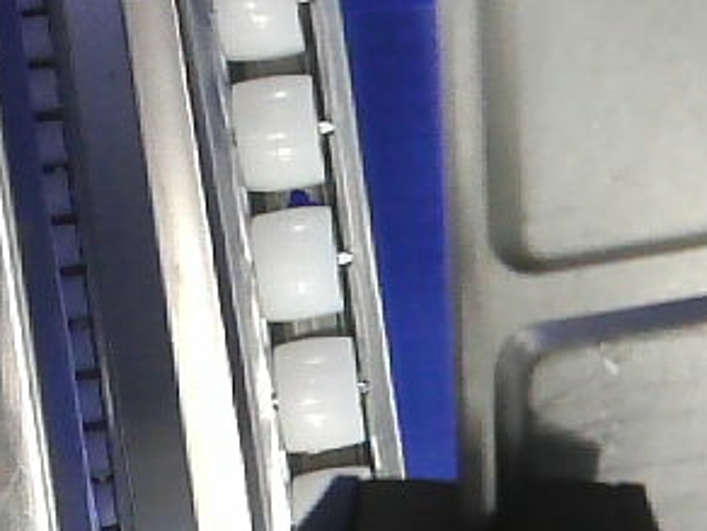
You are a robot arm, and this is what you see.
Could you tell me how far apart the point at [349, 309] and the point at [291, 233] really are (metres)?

0.025 m.

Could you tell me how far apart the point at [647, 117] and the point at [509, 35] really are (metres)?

0.017 m.

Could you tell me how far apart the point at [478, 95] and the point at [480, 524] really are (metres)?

0.038 m.

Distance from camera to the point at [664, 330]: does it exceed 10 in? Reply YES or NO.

NO.

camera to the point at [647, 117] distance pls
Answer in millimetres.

117 mm.

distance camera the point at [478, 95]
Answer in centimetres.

10.9 cm.

